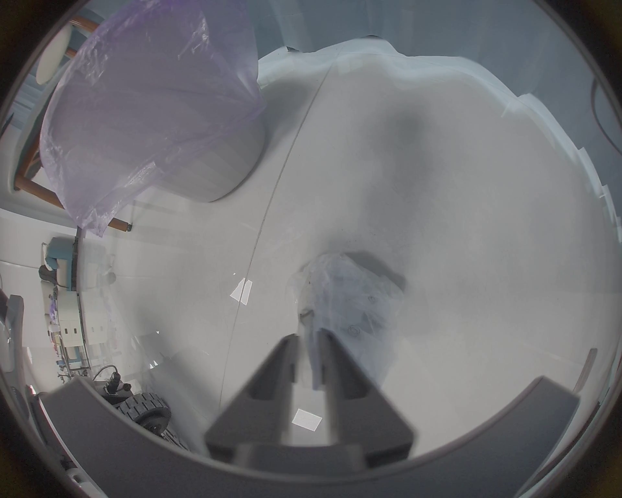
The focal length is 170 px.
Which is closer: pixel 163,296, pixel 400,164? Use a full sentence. Out of pixel 163,296 and pixel 400,164, closest to the camera is pixel 400,164.
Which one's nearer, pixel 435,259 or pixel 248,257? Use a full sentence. Between pixel 435,259 and pixel 248,257, the lens is nearest to pixel 435,259.
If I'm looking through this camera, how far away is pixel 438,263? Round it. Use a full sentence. Pixel 438,263 sits 14 cm from the camera.
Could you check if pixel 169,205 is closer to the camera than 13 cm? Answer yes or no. no
